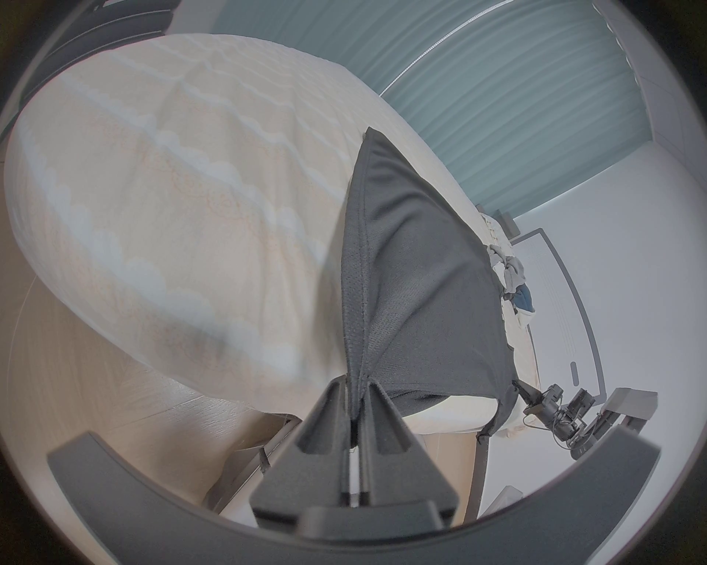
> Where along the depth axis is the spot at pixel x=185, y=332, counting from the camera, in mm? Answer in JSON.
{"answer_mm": 72}
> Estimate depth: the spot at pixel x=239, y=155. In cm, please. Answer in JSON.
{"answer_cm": 11.2}
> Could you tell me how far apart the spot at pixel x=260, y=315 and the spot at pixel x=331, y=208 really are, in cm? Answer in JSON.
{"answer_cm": 10.9}
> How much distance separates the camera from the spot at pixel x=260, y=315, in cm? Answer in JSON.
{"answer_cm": 9.3}
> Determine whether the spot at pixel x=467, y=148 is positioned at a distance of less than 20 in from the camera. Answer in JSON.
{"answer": false}
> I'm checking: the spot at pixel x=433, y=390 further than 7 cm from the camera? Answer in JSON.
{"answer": true}
